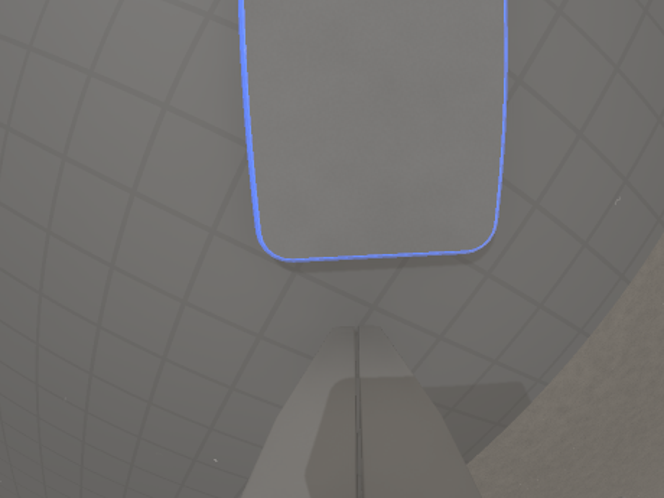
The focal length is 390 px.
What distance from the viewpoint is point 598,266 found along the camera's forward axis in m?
0.134

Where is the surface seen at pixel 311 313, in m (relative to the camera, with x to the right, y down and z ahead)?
(-0.007, 0.023, 0.137)

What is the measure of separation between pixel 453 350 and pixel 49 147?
17.0 centimetres

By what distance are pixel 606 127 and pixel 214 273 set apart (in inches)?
5.88

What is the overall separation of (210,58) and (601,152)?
13.5 centimetres

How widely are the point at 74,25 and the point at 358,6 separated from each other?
9.1 centimetres

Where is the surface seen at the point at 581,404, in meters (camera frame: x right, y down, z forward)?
(1.058, 0.656, 1.336)

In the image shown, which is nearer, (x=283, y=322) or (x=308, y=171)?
(x=308, y=171)

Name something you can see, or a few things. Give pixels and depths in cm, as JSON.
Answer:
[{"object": "phone", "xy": [373, 84], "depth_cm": 10.0}]

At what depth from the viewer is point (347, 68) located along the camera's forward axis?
0.322 feet

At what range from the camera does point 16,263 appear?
0.126 meters

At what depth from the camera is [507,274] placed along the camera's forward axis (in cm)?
13.4

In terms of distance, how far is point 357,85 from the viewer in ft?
0.329

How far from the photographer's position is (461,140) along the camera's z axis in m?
0.107

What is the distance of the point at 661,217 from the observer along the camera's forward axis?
125 millimetres

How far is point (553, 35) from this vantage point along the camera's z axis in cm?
10.0
